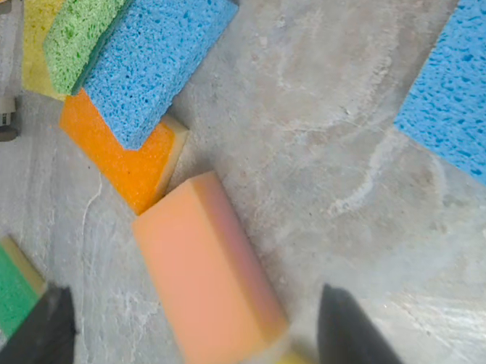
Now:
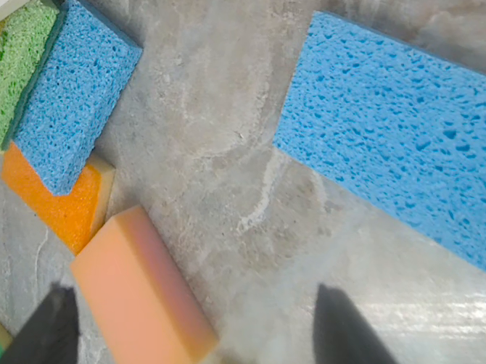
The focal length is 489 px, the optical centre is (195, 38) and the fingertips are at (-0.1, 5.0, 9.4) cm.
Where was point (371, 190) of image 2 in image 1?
out of view
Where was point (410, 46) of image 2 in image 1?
out of view
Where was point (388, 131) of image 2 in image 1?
out of view
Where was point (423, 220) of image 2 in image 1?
out of view
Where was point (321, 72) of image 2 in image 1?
[470, 50]
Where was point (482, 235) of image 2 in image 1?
out of view
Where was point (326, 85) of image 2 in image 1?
[473, 67]
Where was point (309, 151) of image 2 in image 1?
[440, 137]
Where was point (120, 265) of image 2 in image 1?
[190, 230]
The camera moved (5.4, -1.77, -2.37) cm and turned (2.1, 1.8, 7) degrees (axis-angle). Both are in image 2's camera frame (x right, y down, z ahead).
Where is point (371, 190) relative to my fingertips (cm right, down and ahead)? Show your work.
Same point in image 1: out of view, so can't triangulate
Depth by eye ≈ 23.8 cm
Right of the camera ≈ 8.6 cm
Down from the camera ≈ 7.0 cm
Offset = (right, down, depth) - fingertips = (8.6, 7.0, 23.8) - (-0.1, 5.0, 9.4) = (8.7, 2.0, 14.4) cm
Would closing now pinch that exact spot? no
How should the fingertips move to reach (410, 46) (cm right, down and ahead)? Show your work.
Same point in image 1: out of view, so can't triangulate
Depth by eye ≈ 22.7 cm
Right of the camera = (x - centre x) · depth / focal length = (410 - 195) · 22.7 / 489 = 10.0 cm
Down from the camera = (y - centre y) · depth / focal length = (46 - 38) · 22.7 / 489 = 0.4 cm
Offset = (right, down, depth) - fingertips = (10.0, 0.4, 22.7) - (-0.1, 5.0, 9.4) = (10.1, -4.6, 13.3) cm
Would closing now pinch that exact spot? no
